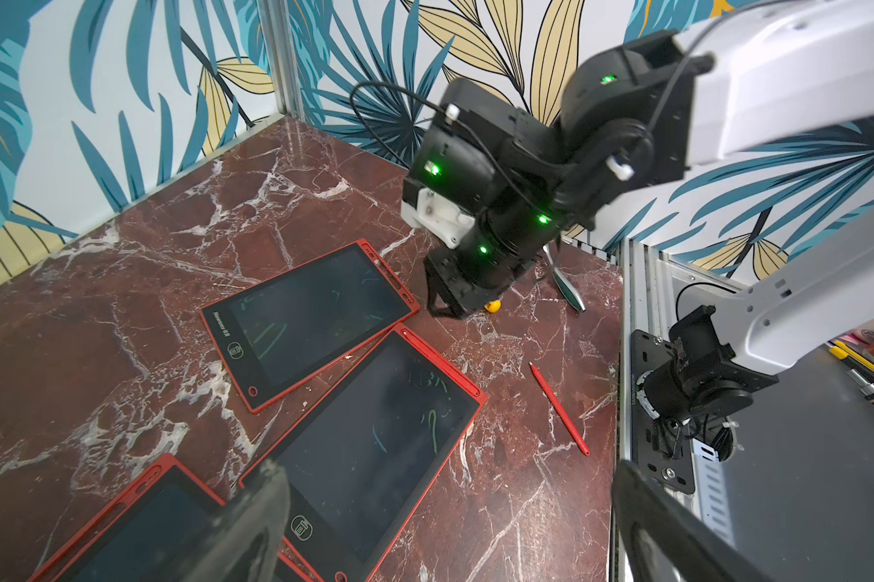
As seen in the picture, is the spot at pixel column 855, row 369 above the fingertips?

Yes.

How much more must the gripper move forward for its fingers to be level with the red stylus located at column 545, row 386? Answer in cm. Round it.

26 cm.

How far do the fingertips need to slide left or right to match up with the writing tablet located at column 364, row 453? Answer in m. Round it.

0.09 m to the left.

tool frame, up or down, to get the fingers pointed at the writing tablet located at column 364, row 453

Down.

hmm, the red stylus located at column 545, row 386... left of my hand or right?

Right.

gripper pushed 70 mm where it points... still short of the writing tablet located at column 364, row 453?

Yes.

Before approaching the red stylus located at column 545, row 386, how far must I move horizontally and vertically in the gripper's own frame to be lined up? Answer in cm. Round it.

12 cm to the right / 21 cm down.

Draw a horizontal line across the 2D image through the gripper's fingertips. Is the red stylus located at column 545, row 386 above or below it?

Above.

